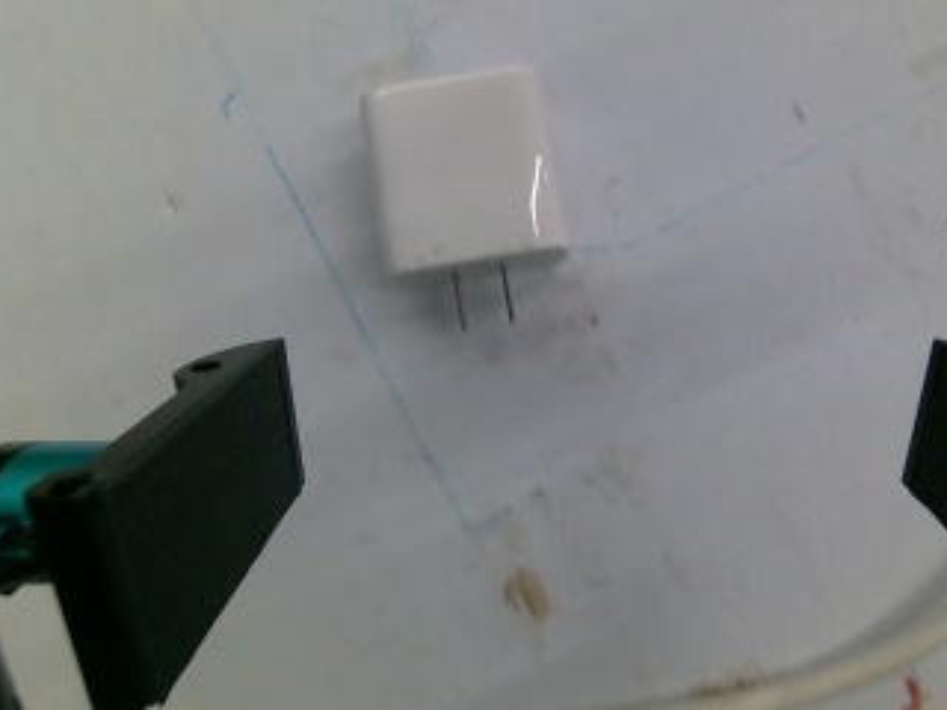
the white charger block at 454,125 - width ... 44 mm
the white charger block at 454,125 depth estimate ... 159 mm
